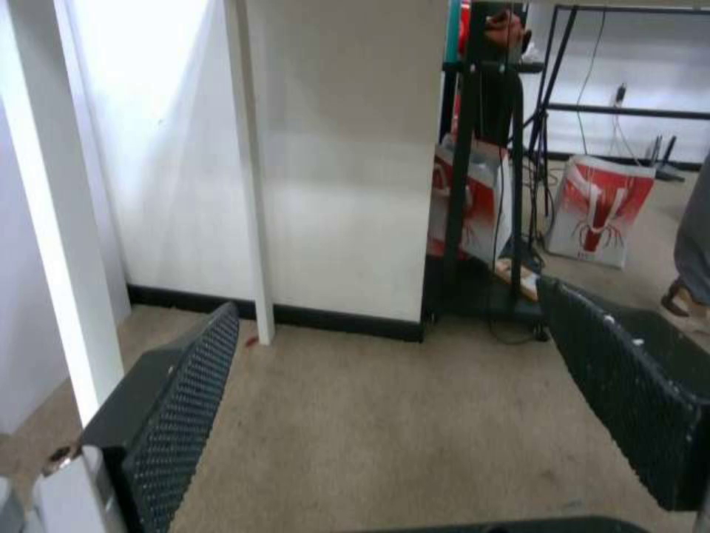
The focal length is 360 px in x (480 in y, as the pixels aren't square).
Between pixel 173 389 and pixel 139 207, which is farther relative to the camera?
pixel 139 207

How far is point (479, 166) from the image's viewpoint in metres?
1.05

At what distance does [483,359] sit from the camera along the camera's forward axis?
3.296 feet

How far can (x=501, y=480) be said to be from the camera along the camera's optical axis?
2.392ft

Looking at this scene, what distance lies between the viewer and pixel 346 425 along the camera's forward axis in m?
0.82

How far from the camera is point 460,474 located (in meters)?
0.74

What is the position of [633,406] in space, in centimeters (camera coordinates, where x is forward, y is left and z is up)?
(7.8, -6.0, -2.2)

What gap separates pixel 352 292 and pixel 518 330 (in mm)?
531

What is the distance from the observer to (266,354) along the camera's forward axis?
98.0 centimetres

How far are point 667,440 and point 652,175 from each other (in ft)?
5.48

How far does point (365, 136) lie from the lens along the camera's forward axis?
874 millimetres

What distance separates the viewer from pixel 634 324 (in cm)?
8.4

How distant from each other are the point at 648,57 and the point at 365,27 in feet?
8.95

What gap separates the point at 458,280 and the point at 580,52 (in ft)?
7.26

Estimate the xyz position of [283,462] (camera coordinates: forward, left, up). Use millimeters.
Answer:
(738, 151, -291)

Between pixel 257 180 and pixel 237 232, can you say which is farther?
pixel 237 232

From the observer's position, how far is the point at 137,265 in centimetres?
107.9

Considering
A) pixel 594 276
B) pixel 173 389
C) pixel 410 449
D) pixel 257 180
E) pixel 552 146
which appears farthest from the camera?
pixel 552 146

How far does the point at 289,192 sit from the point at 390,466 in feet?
1.84

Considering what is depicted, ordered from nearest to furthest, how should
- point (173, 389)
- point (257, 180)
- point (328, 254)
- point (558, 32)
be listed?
point (173, 389) → point (257, 180) → point (328, 254) → point (558, 32)

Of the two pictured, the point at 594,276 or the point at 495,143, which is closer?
the point at 495,143

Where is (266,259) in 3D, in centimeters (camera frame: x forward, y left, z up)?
(97.6, 24.6, 2.9)

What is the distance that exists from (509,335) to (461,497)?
1.668ft
